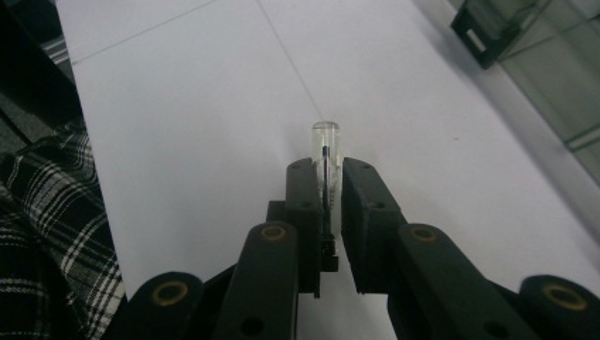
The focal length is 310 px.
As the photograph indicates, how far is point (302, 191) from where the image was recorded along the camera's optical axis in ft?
0.274

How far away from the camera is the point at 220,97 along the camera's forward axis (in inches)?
5.92

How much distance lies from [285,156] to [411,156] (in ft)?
0.181

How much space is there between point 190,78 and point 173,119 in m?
0.023

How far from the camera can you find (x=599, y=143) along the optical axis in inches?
4.41

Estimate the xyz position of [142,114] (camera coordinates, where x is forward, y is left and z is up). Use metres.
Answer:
(0.152, 0.078, 0.027)

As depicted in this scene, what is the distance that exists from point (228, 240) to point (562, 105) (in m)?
0.143

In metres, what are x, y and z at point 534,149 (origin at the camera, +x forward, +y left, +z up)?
(0.129, -0.099, 0.008)

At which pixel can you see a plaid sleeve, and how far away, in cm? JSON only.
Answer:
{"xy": [50, 213], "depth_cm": 20.2}

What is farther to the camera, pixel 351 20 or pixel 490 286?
pixel 351 20

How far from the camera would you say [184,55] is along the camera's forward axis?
0.159 m

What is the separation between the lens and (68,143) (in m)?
0.259

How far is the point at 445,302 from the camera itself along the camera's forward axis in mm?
50

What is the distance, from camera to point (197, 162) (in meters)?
0.142

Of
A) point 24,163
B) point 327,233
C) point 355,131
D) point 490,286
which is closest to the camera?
point 490,286

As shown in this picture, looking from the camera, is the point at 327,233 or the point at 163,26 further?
the point at 163,26

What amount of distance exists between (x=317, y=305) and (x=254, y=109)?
9.0cm

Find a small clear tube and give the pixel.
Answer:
(326,142)

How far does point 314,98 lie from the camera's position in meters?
0.145
